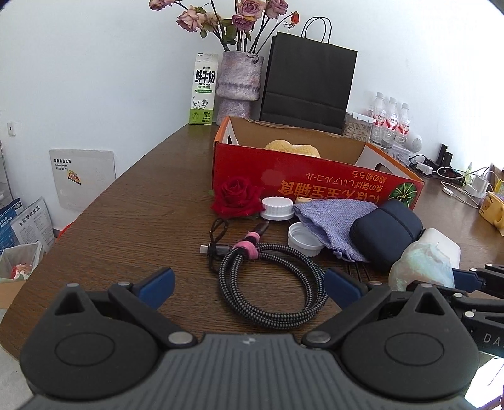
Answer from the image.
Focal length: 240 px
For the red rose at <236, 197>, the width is 0.05 m.
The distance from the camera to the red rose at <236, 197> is 0.25 m.
